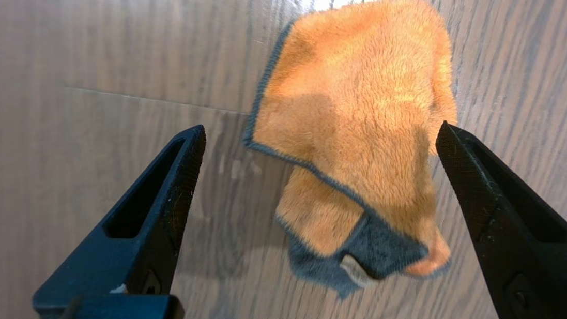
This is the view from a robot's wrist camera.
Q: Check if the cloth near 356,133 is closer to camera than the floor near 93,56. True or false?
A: true
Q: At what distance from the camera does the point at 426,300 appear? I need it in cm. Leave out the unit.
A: 25.3
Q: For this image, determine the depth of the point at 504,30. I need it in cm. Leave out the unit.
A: 19.7
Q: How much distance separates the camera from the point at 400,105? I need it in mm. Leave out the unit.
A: 174
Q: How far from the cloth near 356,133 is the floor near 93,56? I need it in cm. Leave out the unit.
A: 16.7
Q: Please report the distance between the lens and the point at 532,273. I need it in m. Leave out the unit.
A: 0.074
